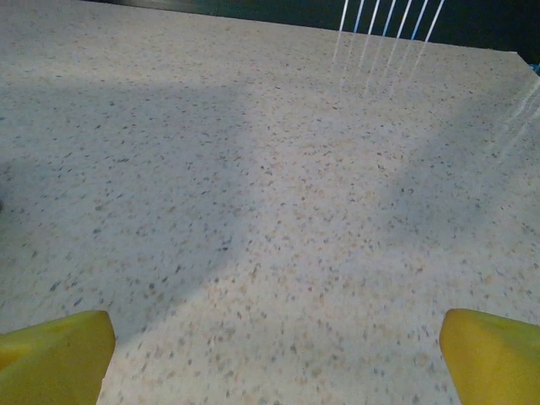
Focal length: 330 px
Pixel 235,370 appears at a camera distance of 14.5 cm.
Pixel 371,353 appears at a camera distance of 15.5 cm.
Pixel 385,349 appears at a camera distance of 15.7 cm.
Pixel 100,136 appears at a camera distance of 24.3 cm.
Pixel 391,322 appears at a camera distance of 16.6 cm.
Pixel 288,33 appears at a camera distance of 39.8 cm.
